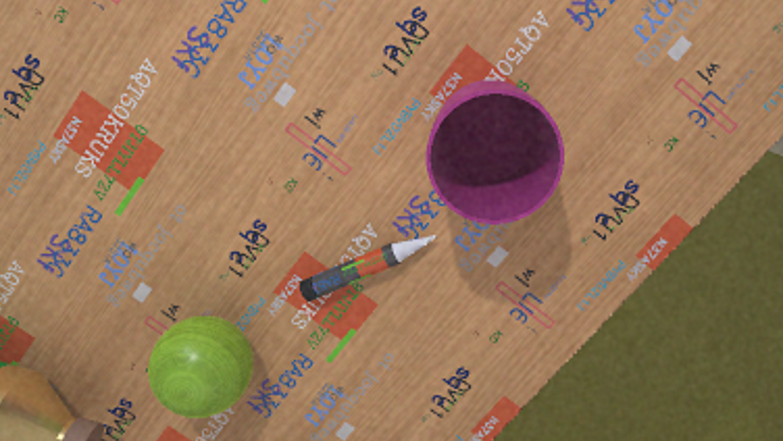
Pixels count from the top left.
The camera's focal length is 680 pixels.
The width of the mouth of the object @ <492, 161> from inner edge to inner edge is 6.2 cm.
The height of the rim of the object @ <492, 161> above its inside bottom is 6.8 cm.
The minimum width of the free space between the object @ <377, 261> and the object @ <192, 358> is 4.2 cm.
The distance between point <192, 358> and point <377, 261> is 11.6 cm.
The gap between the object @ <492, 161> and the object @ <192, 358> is 15.5 cm.
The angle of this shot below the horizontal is 71 deg.
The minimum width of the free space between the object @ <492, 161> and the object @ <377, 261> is 3.7 cm.
